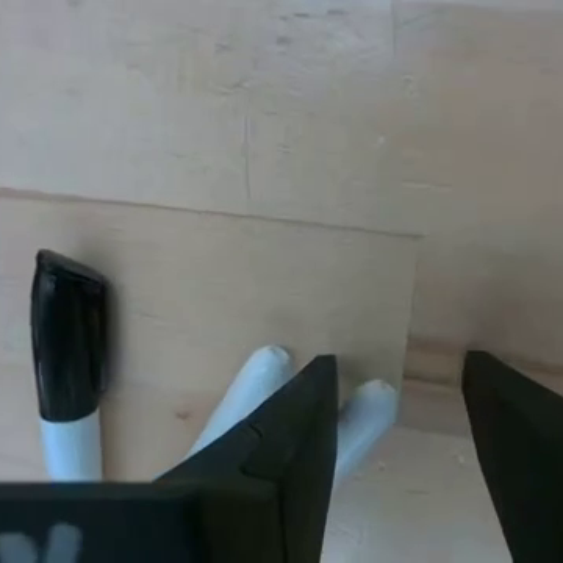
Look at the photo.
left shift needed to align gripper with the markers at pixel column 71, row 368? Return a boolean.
True
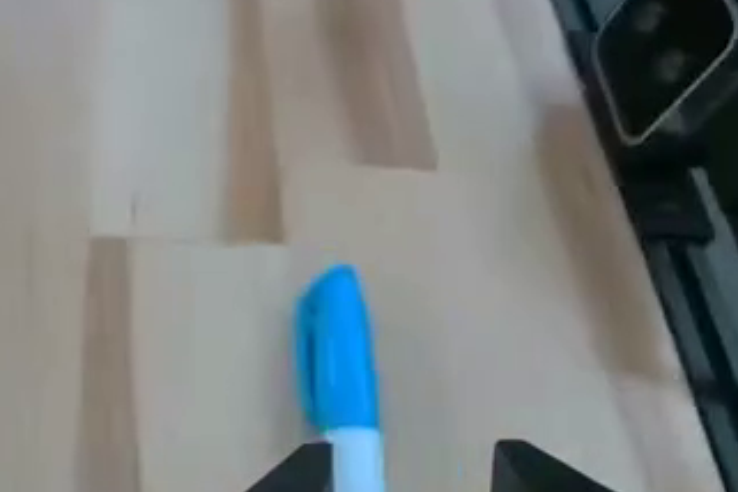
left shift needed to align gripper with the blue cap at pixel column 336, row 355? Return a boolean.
True
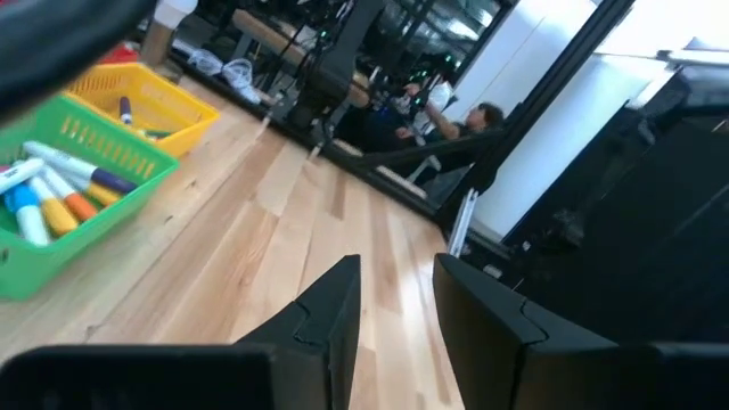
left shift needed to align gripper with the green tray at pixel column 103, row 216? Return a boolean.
True
